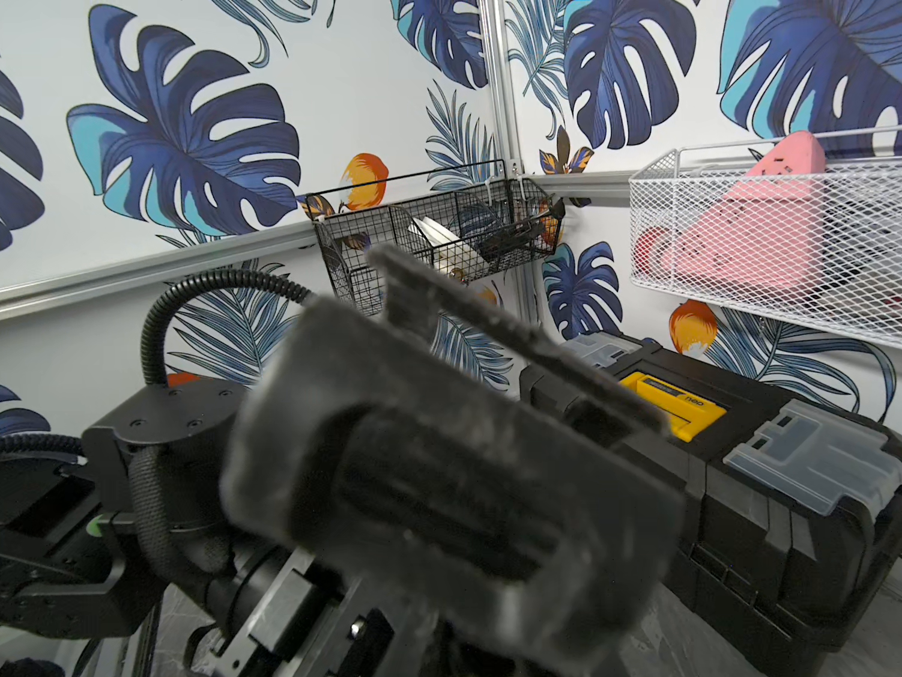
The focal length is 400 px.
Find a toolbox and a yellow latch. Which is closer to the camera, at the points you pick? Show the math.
Toolbox: at (796, 479), depth ≈ 33.8 cm
Yellow latch: at (692, 411), depth ≈ 44.3 cm
Depths: 33.8 < 44.3
Closer to the camera: toolbox
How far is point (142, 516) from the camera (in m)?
0.194
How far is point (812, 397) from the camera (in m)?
0.467
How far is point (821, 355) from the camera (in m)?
0.445
